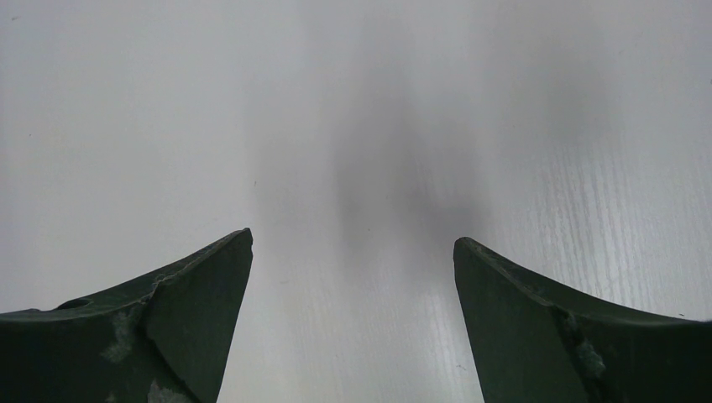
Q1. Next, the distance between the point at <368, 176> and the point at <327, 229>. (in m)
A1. 0.045 meters.

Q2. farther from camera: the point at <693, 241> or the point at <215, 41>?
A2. The point at <215, 41>.

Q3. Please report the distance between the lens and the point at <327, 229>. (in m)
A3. 0.246 meters.

